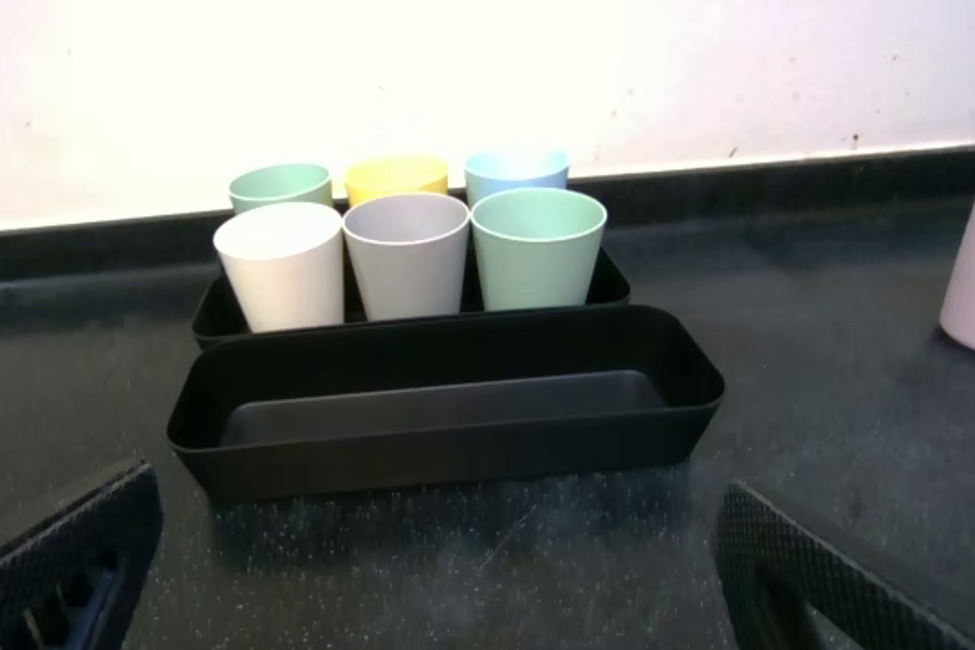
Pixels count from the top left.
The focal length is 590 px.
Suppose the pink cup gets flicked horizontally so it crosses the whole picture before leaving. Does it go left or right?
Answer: left
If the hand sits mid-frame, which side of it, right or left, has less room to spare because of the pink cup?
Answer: right
